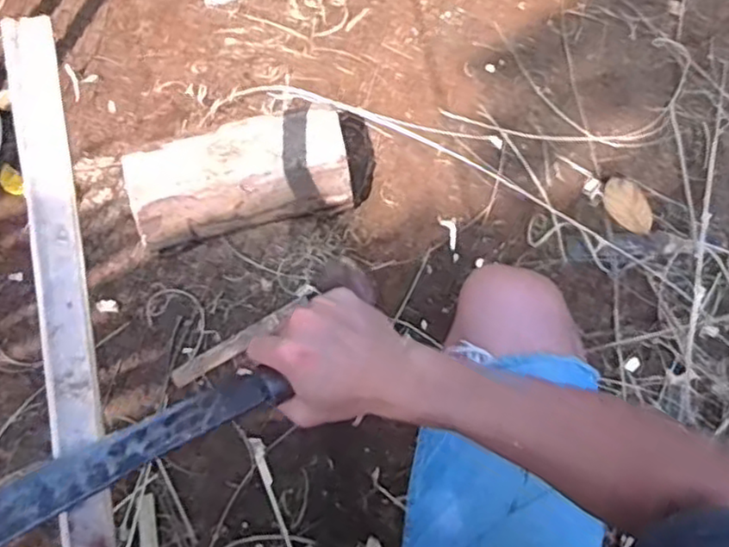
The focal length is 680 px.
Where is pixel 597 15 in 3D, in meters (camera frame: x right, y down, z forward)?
(0.357, -0.397, 1.030)

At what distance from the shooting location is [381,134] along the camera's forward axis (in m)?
0.988

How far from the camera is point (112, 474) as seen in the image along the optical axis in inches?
18.19

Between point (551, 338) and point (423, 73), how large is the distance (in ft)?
1.736

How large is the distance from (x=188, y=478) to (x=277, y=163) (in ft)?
1.355

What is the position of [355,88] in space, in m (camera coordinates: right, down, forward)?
(-0.014, -0.279, 1.004)

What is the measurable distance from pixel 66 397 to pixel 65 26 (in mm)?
762

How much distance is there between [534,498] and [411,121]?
0.582 m

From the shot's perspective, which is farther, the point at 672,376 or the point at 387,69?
the point at 387,69

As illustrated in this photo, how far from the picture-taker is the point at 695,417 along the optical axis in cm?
88.8

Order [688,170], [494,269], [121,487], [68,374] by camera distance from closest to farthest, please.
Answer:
[68,374], [494,269], [121,487], [688,170]

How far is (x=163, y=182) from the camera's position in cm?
83.7

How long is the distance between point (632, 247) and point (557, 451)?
22.03 inches

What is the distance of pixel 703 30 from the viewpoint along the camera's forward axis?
1027 mm

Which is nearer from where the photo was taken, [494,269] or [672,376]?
[494,269]

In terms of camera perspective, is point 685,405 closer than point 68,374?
No

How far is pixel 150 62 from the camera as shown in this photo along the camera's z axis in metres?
1.017

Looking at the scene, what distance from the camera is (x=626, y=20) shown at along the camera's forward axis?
1026 millimetres

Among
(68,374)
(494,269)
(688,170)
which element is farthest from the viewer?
(688,170)

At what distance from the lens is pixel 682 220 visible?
950 millimetres

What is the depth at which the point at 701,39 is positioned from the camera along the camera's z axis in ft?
3.359

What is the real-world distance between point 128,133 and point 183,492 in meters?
0.507

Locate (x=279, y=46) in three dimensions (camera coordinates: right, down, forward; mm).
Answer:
(-131, -349, 1019)
